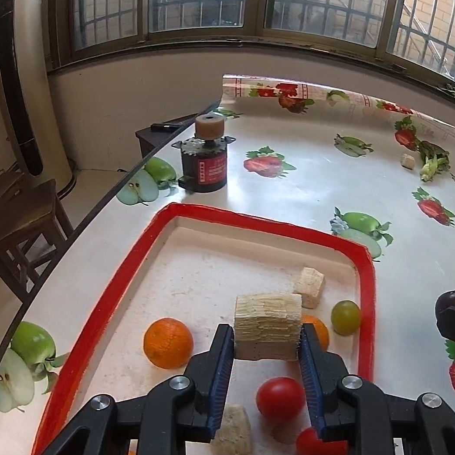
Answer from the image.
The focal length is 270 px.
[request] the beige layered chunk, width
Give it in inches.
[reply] Looks like 1.1 inches.
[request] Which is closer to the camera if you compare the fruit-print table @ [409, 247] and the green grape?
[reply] The green grape is closer to the camera.
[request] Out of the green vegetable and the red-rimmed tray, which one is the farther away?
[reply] The green vegetable, it's more distant.
